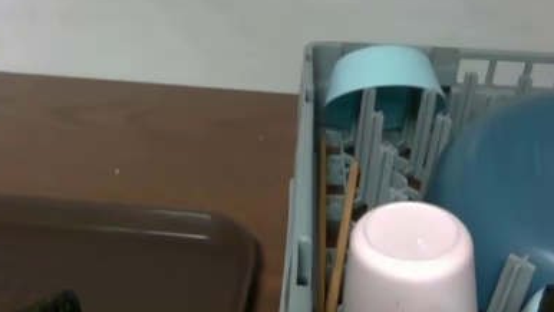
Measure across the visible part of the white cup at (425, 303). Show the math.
Actual span ≈ 5.9 cm
Endpoints: (344, 307), (475, 302)
Apparent span = √((475 − 344)² + (307 − 302)²) = 131 px
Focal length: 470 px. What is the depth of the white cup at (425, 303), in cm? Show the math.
Depth = focal length × actual span / apparent span = 470 × 5.9 / 131 = 21.2 cm
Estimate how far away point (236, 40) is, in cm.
59.5
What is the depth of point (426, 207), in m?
0.23
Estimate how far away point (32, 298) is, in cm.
30.5
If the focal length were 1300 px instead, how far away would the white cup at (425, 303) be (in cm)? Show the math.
Depth = focal length × actual span / apparent span = 1300 × 5.9 / 131 = 58.5 cm
